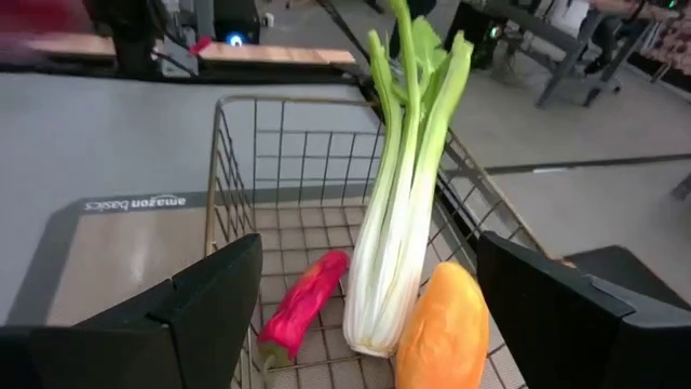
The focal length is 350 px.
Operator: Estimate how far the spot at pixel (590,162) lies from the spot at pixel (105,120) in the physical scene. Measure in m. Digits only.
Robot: 2.82
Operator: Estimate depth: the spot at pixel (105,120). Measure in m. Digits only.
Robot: 0.45
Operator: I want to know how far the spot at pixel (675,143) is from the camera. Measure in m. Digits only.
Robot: 2.91
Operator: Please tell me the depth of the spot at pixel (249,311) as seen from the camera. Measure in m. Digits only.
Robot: 0.09
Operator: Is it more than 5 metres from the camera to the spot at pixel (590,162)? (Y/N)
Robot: N.
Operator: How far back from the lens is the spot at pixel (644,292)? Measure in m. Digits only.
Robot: 1.56
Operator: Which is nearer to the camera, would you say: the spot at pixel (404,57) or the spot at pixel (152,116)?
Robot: spot at pixel (404,57)
